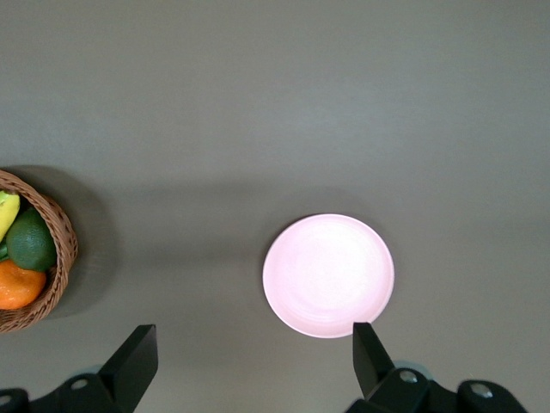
Which side edge of the image is the banana close to, left or right?
A) right
B) left
Answer: B
If this photo were flipped vertically, would the banana appear on the right or left side of the gripper?
A) right
B) left
Answer: B
